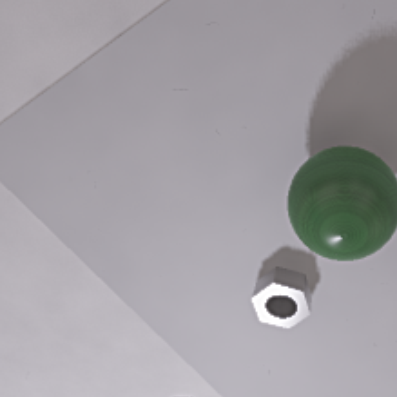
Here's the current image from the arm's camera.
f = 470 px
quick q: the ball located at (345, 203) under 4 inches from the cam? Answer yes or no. no
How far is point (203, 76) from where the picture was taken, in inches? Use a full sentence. The distance between the lens and point (203, 76) is 9.6 inches.
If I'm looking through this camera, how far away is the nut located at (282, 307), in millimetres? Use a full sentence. The distance between the lens and the nut located at (282, 307) is 297 millimetres.
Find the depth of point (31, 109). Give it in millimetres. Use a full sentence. Point (31, 109) lies at roughly 280 millimetres from the camera.
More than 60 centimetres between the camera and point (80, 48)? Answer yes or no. no
